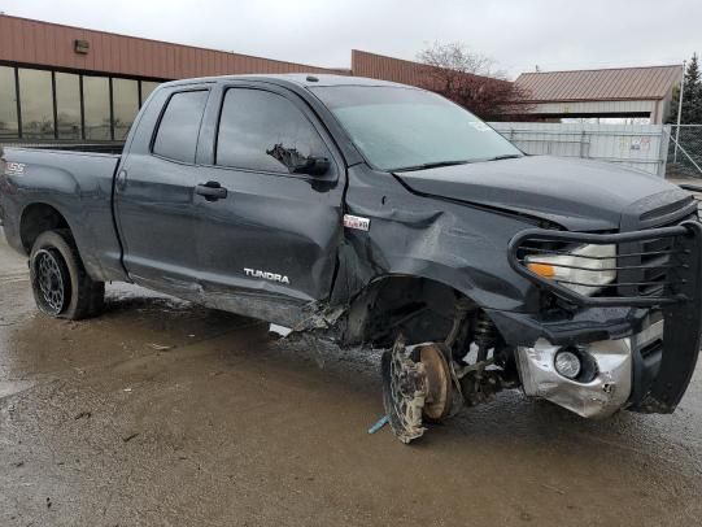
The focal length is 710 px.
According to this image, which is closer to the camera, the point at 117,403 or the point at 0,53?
the point at 117,403

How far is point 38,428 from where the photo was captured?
396 cm

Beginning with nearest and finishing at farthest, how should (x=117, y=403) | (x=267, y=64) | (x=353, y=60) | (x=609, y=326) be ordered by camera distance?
1. (x=609, y=326)
2. (x=117, y=403)
3. (x=267, y=64)
4. (x=353, y=60)

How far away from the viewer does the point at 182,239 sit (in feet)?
15.3

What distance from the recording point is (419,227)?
11.3 feet

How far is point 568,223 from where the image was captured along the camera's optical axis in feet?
9.97

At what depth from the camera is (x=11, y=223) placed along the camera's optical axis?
619 cm

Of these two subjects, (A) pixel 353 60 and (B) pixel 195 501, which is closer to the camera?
(B) pixel 195 501

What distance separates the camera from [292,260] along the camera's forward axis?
4023mm

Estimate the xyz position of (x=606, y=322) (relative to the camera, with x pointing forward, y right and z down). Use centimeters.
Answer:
(297, 108, 25)

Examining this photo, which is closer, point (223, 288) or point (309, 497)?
point (309, 497)

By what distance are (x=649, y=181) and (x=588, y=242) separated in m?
1.13

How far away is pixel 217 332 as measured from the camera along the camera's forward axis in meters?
5.71

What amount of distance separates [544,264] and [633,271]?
412mm

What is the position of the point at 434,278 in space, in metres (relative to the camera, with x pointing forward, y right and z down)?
(3.35, 0.39, 0.07)

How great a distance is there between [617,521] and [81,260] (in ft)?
14.8

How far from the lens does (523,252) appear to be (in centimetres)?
307

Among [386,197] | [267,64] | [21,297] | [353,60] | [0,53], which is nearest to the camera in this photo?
[386,197]

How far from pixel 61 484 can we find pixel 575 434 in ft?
8.72

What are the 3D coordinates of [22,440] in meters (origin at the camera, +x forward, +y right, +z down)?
(3.82, -1.75, 0.95)

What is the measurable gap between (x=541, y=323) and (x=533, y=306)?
81 millimetres

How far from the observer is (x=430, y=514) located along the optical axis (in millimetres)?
3085

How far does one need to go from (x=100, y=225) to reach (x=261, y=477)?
2.72 metres
